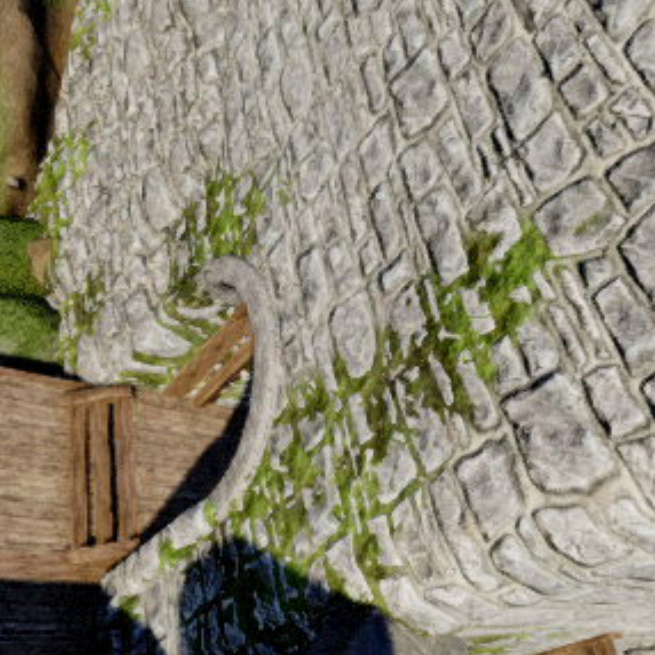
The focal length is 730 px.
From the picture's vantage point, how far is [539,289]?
5321 millimetres

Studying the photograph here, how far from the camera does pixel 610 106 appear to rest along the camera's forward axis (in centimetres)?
527

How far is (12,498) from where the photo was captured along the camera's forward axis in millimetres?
9556

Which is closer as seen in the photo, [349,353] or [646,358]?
[646,358]

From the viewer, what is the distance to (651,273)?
15.3ft

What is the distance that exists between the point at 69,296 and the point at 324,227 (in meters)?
6.31

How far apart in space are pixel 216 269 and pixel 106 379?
3.23m

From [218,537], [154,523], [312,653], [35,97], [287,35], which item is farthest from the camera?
[35,97]

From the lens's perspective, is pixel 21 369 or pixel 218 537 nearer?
pixel 218 537

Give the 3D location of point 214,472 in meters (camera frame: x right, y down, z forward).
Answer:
(-1.80, 2.32, 11.19)

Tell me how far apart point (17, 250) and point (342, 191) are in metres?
7.40

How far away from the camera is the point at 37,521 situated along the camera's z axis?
31.4 ft

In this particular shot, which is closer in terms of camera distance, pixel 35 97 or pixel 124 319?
pixel 124 319

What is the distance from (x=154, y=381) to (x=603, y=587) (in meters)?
7.56

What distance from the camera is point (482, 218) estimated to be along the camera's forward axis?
5.96 metres

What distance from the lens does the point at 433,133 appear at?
6.69 metres

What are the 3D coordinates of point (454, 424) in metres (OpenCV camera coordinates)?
(0.96, 0.78, 5.61)

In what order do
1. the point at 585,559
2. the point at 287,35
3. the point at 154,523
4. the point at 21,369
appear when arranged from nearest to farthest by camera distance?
the point at 585,559 < the point at 287,35 < the point at 154,523 < the point at 21,369

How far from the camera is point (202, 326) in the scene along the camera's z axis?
10.2 m

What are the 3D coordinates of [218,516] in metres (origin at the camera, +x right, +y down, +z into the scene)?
(-1.23, 2.14, 7.93)

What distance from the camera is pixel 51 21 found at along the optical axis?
13332 millimetres

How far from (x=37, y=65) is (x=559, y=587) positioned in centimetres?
1198

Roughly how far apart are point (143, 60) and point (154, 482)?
6.57 metres
